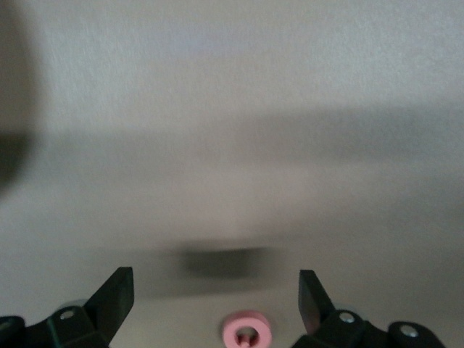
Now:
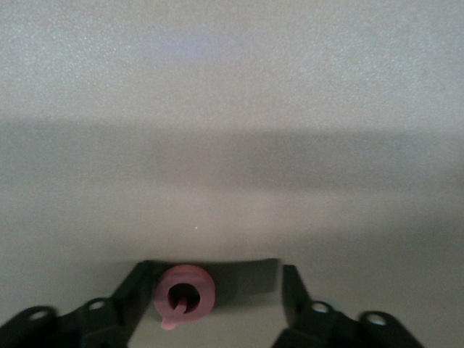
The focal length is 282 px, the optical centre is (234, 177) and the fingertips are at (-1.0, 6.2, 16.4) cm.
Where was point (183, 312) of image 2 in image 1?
[246, 347]
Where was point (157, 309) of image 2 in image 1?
[225, 344]
